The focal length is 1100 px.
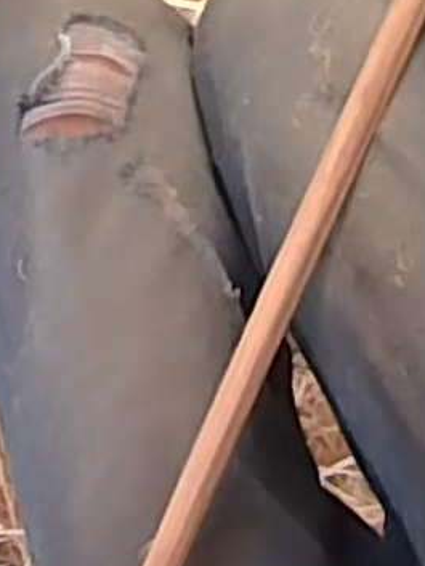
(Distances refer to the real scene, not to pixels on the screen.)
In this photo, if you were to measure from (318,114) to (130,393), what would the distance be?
13.8 cm

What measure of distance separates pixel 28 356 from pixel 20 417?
29mm

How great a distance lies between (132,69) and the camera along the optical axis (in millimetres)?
462

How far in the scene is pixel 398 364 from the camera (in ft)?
1.430

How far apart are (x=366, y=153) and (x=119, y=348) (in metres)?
0.129

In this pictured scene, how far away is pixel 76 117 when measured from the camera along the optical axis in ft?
1.482

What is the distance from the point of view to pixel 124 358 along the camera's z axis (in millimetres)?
458

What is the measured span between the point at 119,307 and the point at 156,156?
0.065 meters

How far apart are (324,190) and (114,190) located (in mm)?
88

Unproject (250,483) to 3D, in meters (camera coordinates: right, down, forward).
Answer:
(0.017, 0.088, 0.486)

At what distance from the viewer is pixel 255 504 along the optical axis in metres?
0.488

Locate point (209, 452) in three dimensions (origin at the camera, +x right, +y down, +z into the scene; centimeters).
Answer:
(-0.1, 6.5, 42.4)

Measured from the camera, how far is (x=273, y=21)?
17.31 inches

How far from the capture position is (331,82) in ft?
1.412

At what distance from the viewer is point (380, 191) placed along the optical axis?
16.93 inches

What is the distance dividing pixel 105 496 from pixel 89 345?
6.5 centimetres

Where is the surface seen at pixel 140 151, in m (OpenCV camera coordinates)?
(-0.030, -0.055, 0.459)

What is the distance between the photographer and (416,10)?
0.424 m
